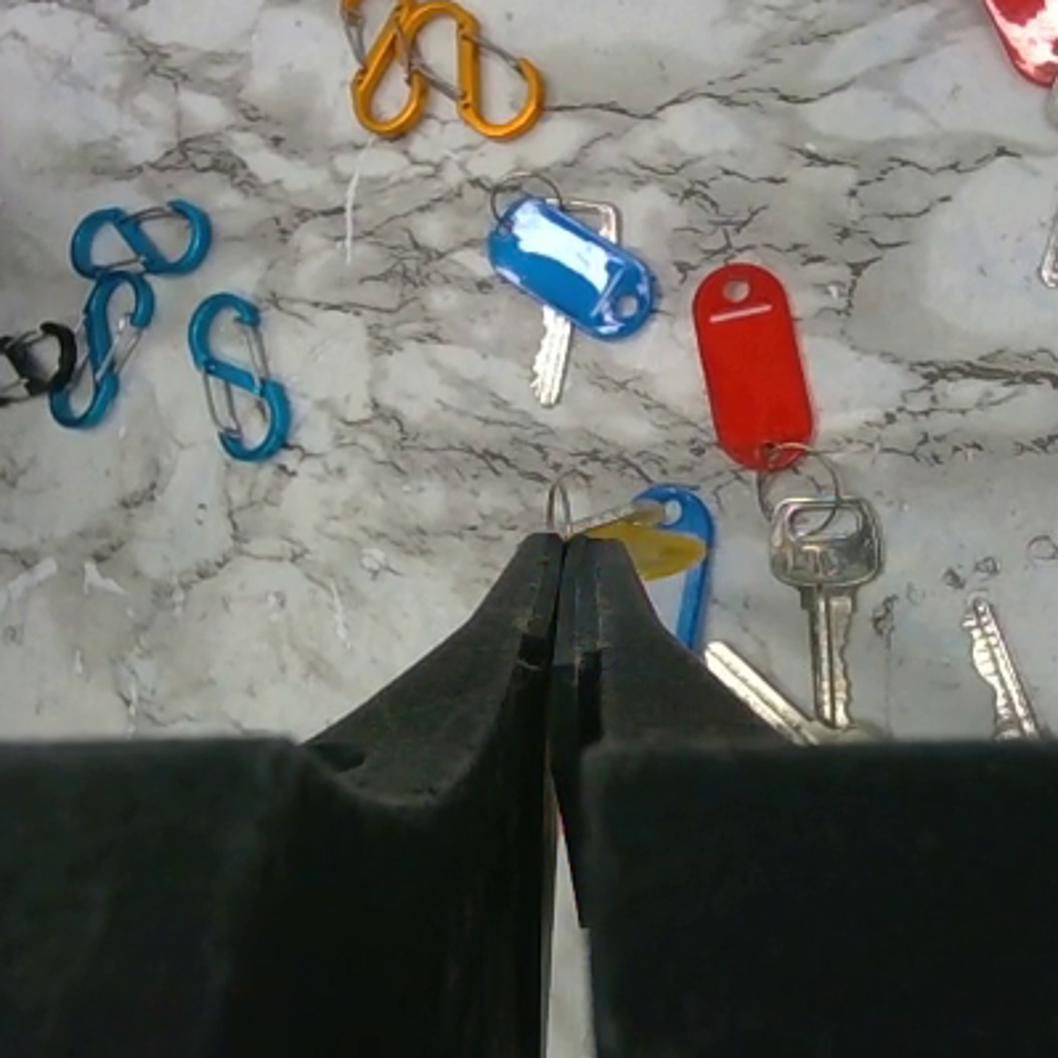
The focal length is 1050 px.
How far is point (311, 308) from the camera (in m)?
0.292
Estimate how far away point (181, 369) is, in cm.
30.7
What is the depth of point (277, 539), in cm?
28.8
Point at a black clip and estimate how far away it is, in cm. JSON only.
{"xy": [14, 348], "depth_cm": 32.4}
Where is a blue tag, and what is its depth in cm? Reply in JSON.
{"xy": [544, 250], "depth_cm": 26.1}
